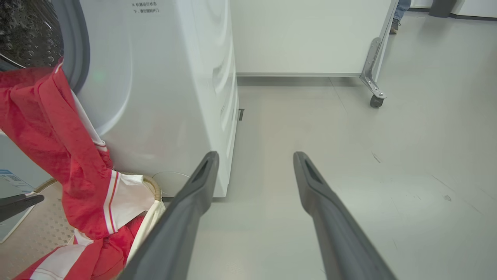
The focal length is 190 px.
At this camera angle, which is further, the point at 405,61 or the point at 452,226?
the point at 405,61

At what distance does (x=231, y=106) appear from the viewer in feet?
2.002

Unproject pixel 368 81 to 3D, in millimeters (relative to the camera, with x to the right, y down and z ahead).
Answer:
(516, -309, 803)

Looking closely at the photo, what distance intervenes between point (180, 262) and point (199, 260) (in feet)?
1.333

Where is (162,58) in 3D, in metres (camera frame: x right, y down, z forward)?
(-0.108, -0.123, 0.240)

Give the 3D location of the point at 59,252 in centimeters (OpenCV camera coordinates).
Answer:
(-30.3, 15.8, 29.0)

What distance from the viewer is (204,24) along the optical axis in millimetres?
297

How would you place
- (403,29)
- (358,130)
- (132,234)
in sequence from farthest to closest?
1. (403,29)
2. (358,130)
3. (132,234)

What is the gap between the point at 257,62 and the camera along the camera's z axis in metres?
0.830

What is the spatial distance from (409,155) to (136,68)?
74.1cm

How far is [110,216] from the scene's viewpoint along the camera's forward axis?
39.1 centimetres

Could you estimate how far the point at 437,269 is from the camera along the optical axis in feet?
1.184

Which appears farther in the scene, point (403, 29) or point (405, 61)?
point (403, 29)

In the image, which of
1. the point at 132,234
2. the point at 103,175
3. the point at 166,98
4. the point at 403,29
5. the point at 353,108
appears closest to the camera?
the point at 166,98

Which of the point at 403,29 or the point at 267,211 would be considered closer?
the point at 267,211

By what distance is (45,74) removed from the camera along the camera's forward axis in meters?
0.311

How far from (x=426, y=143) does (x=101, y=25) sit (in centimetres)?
87.4

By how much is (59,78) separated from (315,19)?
0.787m

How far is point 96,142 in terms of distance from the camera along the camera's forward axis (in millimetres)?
328

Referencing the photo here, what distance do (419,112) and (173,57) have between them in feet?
3.022

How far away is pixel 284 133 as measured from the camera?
689 mm

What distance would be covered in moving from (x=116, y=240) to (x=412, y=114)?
1.033m

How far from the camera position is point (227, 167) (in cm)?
51.6
